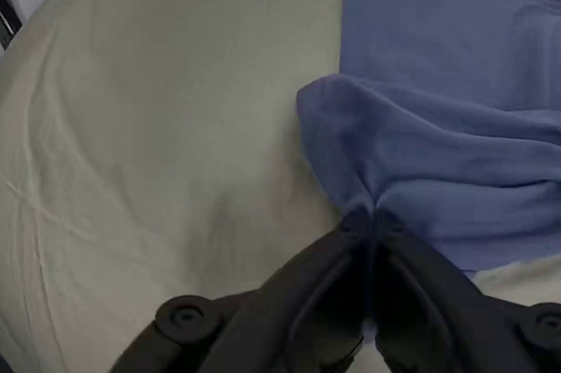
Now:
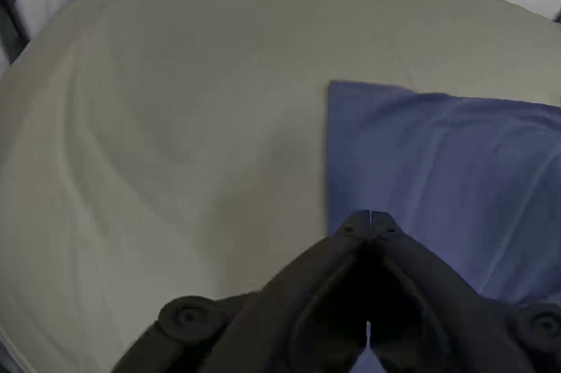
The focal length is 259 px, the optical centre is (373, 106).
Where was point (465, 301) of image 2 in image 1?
on the gripper
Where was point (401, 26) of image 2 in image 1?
out of view
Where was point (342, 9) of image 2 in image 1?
out of view
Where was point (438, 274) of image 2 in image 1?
on the gripper
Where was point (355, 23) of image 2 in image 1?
out of view
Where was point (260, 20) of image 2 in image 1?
out of view
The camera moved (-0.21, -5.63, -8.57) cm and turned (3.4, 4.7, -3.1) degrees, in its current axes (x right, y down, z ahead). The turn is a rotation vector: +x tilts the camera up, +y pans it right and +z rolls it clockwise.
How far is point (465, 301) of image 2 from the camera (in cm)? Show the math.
Match in image 1: it moves with the camera, so can't triangulate
Depth by eye ≈ 5.3 cm
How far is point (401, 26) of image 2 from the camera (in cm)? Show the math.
Match in image 1: out of view, so can't triangulate
Depth by eye ≈ 47.7 cm
